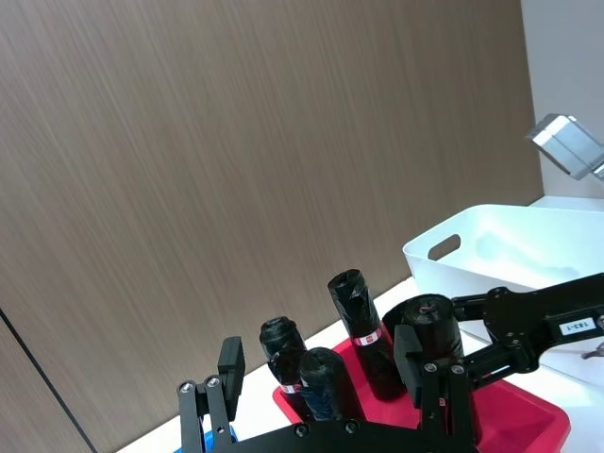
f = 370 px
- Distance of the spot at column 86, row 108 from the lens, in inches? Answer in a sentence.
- The z-distance from the camera to the spot at column 86, row 108 is 17.6in.
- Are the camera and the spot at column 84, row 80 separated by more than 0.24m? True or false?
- true
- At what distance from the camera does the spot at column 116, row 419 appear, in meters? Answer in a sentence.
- In camera coordinates, the spot at column 116, row 419 has a depth of 0.493m.
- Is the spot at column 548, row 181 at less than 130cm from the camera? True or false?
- true
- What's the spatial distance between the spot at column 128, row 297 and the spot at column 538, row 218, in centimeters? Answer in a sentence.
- The estimated distance from the spot at column 538, row 218 to the spot at column 128, row 297 is 58.9cm.
